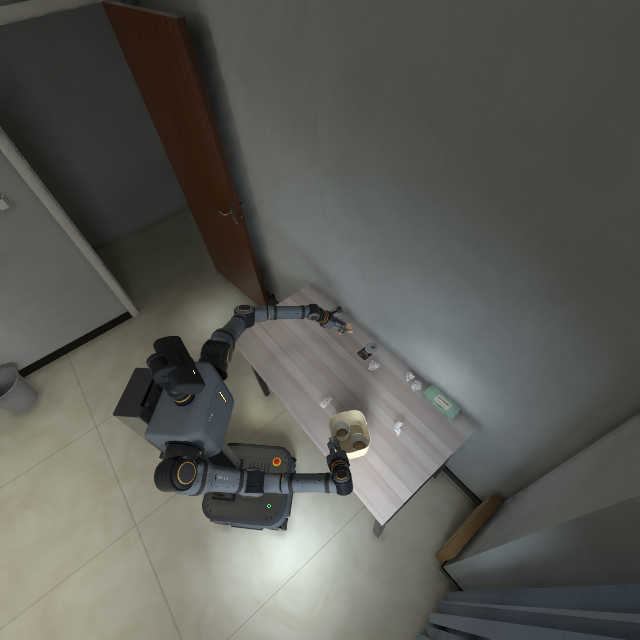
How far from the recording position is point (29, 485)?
2.311 metres

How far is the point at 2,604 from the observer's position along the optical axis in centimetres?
192.4

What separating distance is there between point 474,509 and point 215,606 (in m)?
1.492

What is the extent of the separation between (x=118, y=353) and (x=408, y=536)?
2.539 meters

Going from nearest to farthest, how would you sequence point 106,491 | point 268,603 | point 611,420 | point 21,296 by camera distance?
1. point 611,420
2. point 268,603
3. point 106,491
4. point 21,296

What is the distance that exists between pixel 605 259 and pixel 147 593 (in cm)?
250.4

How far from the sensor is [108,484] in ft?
7.457

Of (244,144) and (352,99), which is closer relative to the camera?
(352,99)

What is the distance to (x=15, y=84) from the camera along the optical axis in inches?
107.80

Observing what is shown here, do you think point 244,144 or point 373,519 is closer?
point 244,144

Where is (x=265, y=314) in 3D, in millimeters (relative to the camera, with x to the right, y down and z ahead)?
(-247, -25, 1599)

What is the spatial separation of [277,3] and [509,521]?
75.94 inches

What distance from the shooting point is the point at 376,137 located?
3.688 feet

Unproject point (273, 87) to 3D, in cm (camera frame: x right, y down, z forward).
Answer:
(-18.6, -93.0, 141.2)

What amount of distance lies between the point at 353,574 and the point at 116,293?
2655mm

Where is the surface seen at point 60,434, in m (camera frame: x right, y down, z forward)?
(-1.849, 0.816, 2.516)

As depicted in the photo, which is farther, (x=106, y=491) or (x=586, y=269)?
(x=106, y=491)

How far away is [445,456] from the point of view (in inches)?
58.84

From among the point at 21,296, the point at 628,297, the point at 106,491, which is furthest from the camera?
the point at 21,296

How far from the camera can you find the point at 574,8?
0.607 meters

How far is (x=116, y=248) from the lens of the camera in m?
3.806

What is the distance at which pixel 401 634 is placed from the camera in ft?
5.632

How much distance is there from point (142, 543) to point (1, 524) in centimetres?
94.3
